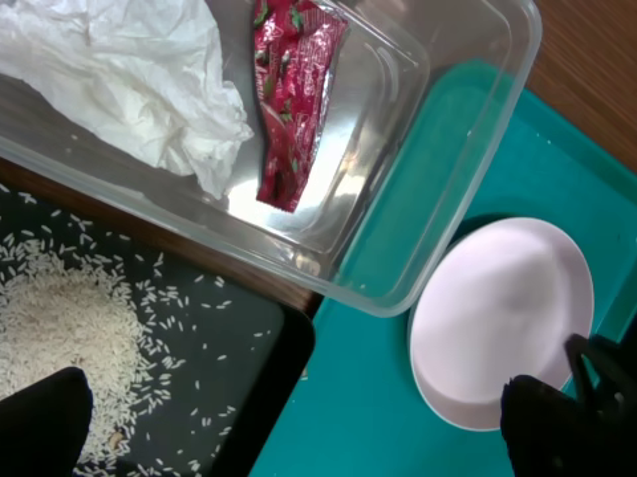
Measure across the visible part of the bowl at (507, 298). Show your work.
Physical span ≈ 19.5 cm
Edges: (450, 423), (553, 225)
Span in pixels = √((553 - 450)² + (423 - 225)²) = 223 px
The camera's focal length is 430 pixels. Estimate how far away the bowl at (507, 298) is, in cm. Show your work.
Distance = focal length × physical span / span in pixels = 430 × 19.5 / 223 = 37.6 cm
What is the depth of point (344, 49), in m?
0.299
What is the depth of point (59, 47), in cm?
22.2
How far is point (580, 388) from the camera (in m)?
0.319
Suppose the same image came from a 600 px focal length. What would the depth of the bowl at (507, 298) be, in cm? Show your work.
Distance = focal length × physical span / span in pixels = 600 × 19.5 / 223 = 52.5 cm
